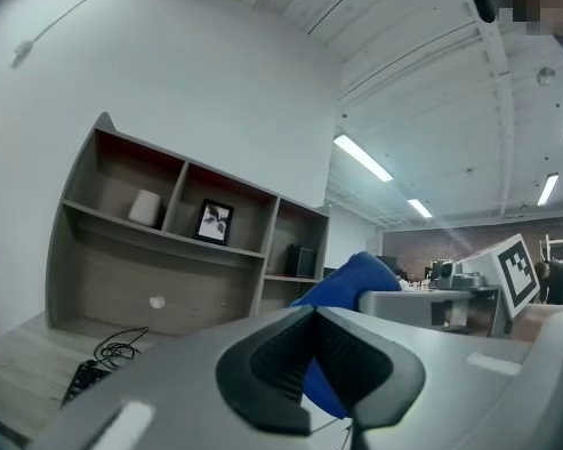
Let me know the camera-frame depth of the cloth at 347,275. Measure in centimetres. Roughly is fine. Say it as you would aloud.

sixteen centimetres

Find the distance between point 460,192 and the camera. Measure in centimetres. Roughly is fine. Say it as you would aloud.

two hundred forty-four centimetres

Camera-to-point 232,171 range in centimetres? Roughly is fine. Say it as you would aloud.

seventy centimetres

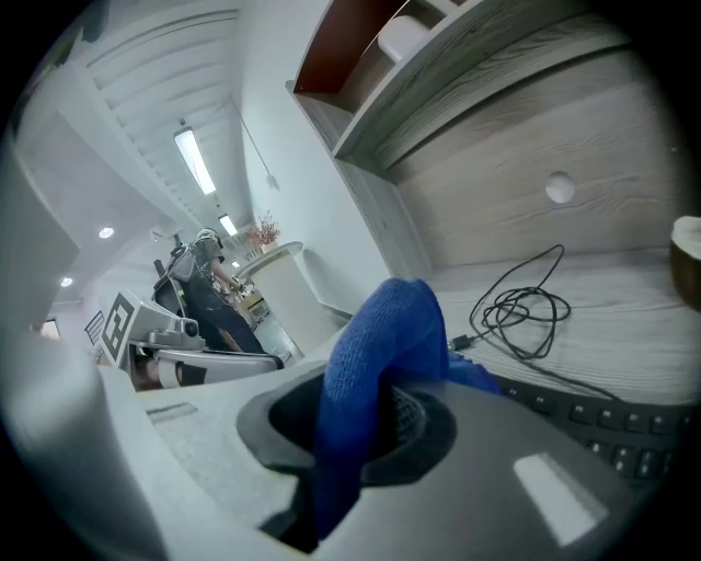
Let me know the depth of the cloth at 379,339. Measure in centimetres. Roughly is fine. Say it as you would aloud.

eight centimetres

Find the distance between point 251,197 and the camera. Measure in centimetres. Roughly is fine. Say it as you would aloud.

two hundred twenty-eight centimetres

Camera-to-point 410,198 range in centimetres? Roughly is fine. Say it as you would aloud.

thirty-six centimetres

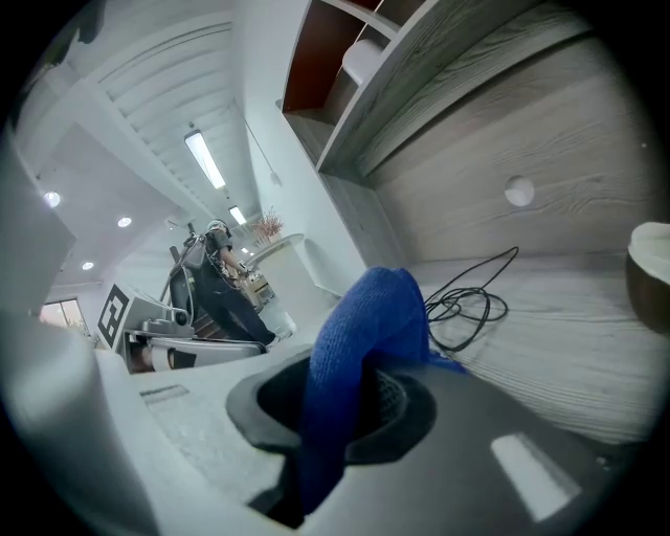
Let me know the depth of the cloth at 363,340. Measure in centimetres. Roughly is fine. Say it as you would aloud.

eight centimetres

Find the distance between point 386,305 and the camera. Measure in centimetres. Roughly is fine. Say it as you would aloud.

nine centimetres

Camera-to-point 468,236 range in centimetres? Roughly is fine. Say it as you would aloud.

twenty-six centimetres

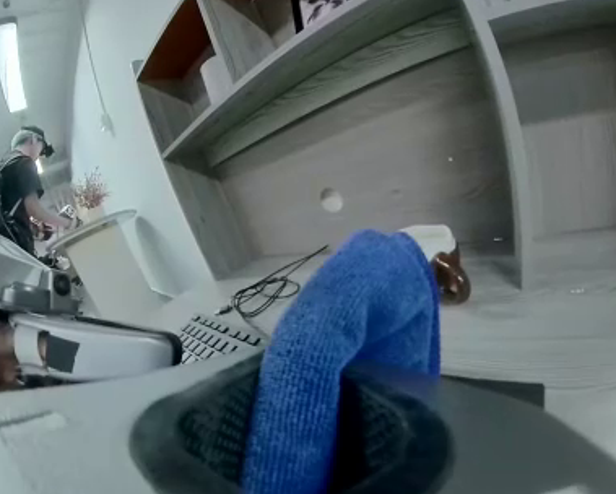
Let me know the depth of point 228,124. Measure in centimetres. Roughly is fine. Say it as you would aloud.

forty-six centimetres

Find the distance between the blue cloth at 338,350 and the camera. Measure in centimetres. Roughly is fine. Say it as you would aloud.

eight centimetres

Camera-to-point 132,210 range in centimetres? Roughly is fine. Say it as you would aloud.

one hundred sixteen centimetres

